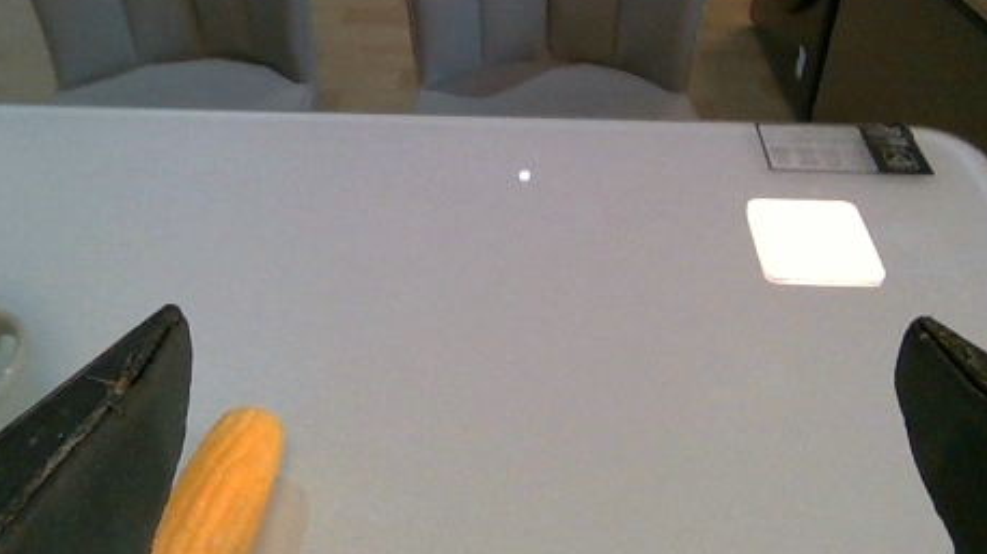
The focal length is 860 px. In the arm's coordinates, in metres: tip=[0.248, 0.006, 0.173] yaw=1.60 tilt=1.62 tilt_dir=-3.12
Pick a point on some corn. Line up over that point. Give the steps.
Corn: pixel (205, 529)
Spot straight below the gripper: below the picture
Offset right in the picture ≈ -0.139 m
Offset up in the picture ≈ 0.194 m
Picture right, in the arm's axes = (cos(yaw), sin(yaw)) = (cos(1.60), sin(1.60)) = (-0.029, 1.000)
Picture up, in the arm's axes = (-sin(yaw), cos(yaw)) = (-1.000, -0.029)
Move = offset right × picture right + offset up × picture up = -0.139 × (-0.029, 1.000) + 0.194 × (-1.000, -0.029) = (-0.190, -0.145) m
New position = tip + move = (0.248, 0.006) + (-0.190, -0.145) = (0.058, -0.139) m
Length of the move = √((-0.190)² + (-0.145)²) = 0.239 m
Lined up to begin with (within 0.02 m)? 0.239 ≥ 0.02, so no
